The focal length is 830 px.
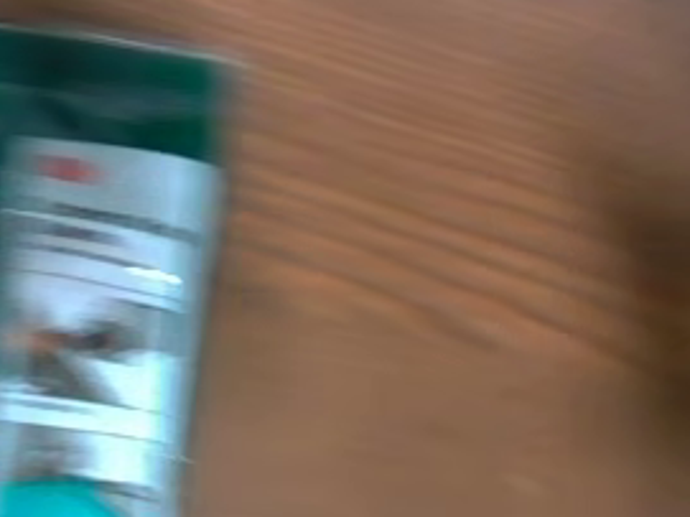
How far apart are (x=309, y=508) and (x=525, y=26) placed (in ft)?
0.79

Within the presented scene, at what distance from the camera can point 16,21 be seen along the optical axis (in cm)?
29.2

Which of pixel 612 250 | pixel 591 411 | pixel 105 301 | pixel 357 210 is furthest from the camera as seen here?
pixel 612 250

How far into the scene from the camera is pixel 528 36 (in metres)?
0.41

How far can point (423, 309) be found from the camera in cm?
34.3

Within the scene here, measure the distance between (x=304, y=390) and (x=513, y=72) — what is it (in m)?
0.18

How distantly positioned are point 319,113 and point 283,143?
0.87 inches

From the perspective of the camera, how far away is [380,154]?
353 millimetres

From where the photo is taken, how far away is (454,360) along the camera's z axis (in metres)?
0.34

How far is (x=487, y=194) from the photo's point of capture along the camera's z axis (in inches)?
14.68

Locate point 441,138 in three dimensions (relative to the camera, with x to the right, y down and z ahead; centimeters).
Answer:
(3.8, -5.0, 37.0)

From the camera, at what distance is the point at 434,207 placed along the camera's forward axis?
359 mm

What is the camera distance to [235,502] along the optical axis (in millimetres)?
286

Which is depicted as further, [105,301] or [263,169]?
[263,169]

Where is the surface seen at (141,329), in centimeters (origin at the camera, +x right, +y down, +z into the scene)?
(-6.6, 2.3, 26.2)

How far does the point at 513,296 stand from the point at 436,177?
2.32 inches

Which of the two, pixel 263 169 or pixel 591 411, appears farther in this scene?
pixel 591 411

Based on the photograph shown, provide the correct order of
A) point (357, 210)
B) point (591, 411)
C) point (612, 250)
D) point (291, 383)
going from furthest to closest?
1. point (612, 250)
2. point (591, 411)
3. point (357, 210)
4. point (291, 383)

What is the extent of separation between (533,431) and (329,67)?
170 mm

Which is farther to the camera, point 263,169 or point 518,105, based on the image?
point 518,105

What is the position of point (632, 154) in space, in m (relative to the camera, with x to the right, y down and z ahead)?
(0.128, -0.047, 0.418)

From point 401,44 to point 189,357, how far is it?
0.17m

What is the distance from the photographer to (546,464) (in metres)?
0.35
